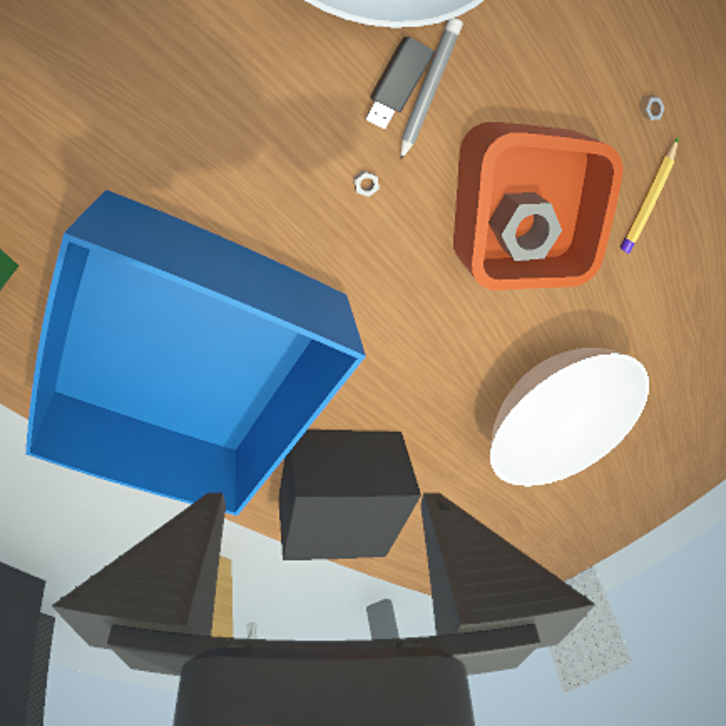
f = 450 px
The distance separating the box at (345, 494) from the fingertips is 20.2 cm.
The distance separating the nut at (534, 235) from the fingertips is 23.1 cm.
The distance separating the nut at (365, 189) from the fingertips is 18.5 cm.
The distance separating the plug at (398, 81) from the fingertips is 20.5 cm.
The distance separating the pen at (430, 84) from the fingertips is 21.3 cm.
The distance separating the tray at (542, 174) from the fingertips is 24.4 cm.
